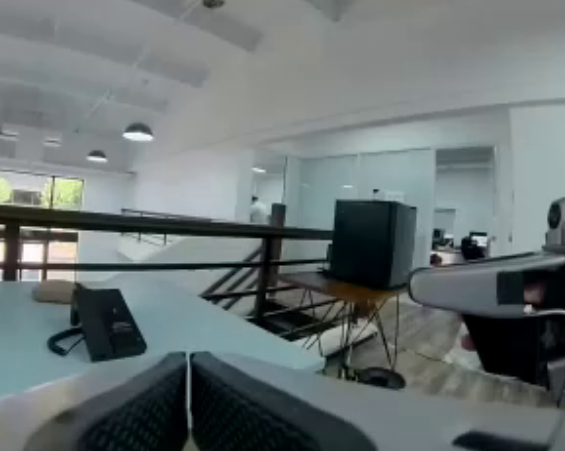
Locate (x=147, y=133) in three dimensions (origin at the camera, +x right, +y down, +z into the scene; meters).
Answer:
(-2.161, -1.548, 4.380)

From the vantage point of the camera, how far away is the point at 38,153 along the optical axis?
4864 millimetres

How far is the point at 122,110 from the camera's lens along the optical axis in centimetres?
546.5

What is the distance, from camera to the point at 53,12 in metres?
2.696

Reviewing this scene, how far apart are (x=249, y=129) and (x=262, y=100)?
0.491m

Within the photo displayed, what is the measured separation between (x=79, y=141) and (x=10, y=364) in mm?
6924

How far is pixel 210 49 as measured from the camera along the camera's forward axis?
4263 millimetres

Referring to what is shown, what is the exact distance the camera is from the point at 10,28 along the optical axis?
252.9 cm

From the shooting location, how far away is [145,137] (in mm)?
4478

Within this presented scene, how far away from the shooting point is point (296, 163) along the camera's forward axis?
589.1 cm

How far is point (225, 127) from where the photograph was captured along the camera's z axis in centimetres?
475.9

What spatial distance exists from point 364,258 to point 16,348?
1705 millimetres

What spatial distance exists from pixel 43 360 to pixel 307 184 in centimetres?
571.1

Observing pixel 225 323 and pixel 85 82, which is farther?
pixel 85 82

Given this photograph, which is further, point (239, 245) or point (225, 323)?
point (239, 245)

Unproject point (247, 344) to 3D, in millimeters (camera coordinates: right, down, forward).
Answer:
(-79, 306, 736)

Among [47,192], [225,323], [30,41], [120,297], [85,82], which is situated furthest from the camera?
[47,192]

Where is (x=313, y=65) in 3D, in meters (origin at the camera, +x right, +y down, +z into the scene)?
(0.508, -2.113, 3.776)

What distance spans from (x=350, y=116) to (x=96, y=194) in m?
5.845

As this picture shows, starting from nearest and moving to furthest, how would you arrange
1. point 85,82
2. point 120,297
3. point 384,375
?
point 120,297 < point 384,375 < point 85,82

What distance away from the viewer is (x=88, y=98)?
459.1cm

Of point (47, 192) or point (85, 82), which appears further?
point (47, 192)

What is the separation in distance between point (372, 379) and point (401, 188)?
11.917 feet
